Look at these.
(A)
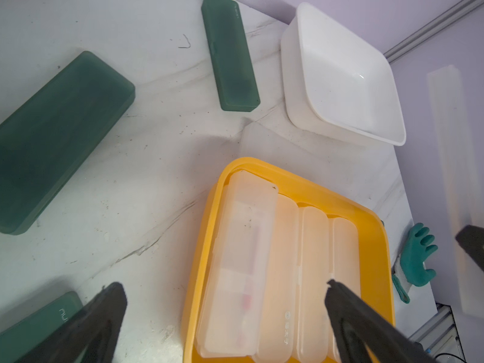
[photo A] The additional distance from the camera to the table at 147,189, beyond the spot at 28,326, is 95 mm.
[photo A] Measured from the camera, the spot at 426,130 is 649 mm away.
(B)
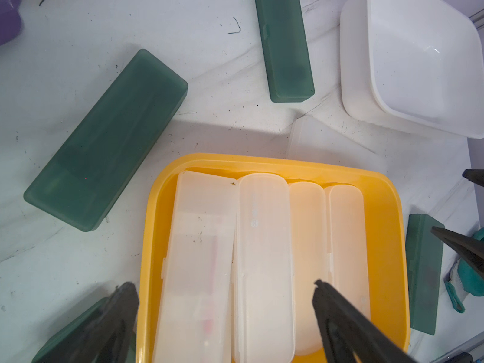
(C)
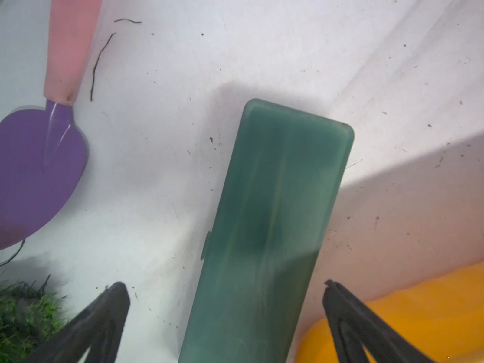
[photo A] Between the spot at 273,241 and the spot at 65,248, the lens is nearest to the spot at 65,248.
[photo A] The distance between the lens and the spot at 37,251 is 195 mm.
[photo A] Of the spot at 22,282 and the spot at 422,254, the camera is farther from the spot at 422,254.
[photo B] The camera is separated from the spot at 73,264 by 210 mm.
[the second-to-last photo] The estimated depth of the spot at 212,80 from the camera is 291 mm.
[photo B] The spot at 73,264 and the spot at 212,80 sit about 274 mm from each other.
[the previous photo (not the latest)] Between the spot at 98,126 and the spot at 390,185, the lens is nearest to the spot at 98,126.
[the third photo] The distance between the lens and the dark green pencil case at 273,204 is 127 mm.
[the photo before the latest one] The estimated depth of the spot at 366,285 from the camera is 326 mm.
